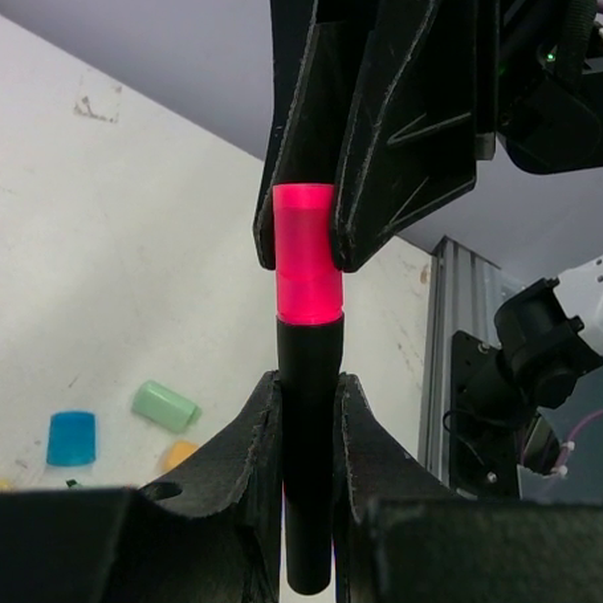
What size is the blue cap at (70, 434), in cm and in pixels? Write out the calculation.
Physical size ~ 3.3 cm
Edge pixels: (70, 411), (70, 465)
Apparent size = 465 - 411 = 54 px
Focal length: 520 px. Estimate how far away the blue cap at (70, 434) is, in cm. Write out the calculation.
Distance = focal length * physical size / apparent size = 520 * 3.3 / 54 = 31.8 cm
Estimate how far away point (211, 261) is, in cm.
49.4
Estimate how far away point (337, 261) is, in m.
0.124
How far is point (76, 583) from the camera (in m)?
0.030
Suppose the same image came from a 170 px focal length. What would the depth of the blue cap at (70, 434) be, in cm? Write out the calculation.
Distance = focal length * physical size / apparent size = 170 * 3.3 / 54 = 10.4 cm
